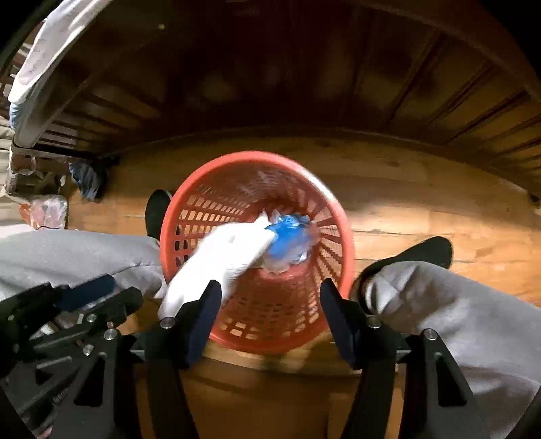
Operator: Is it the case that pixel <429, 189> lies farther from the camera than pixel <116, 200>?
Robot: nope
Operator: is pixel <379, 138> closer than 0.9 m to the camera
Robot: yep
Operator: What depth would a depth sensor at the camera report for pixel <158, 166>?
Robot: 0.561 m
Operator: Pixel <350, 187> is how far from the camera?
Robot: 0.456 m
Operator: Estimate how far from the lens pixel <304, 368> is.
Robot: 0.439 m
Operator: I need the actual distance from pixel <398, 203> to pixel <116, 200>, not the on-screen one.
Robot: 0.901 m
